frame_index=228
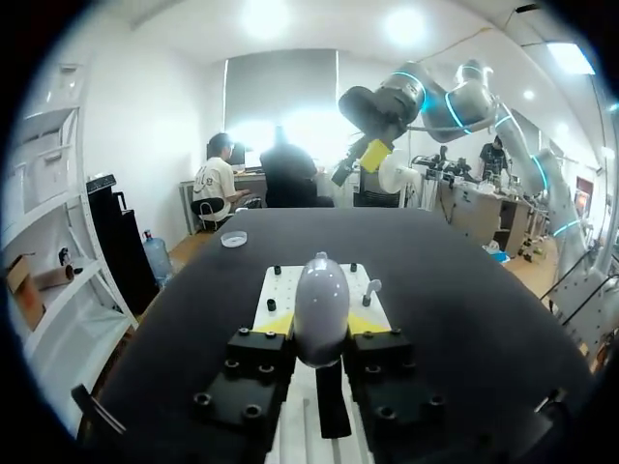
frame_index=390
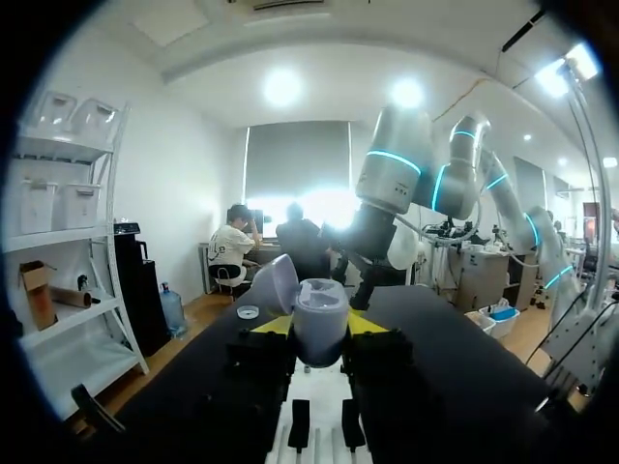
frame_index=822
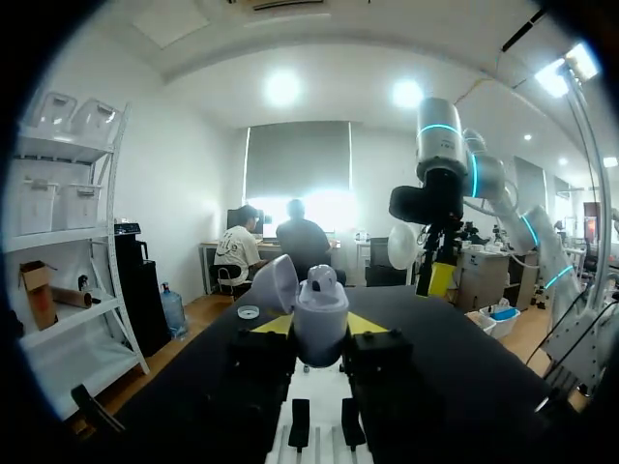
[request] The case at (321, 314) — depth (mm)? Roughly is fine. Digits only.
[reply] 85
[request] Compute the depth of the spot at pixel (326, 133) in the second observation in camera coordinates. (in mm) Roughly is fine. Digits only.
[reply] 2795
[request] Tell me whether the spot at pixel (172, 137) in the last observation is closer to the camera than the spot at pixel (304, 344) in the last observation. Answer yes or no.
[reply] No
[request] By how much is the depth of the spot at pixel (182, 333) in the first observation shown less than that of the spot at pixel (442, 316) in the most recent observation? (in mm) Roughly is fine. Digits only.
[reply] 260
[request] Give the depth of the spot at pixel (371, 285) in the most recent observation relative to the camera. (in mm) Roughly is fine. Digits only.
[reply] 1842
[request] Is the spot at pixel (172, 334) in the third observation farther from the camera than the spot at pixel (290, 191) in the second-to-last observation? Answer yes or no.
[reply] No
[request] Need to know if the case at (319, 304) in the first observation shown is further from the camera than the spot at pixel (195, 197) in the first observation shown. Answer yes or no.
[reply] No
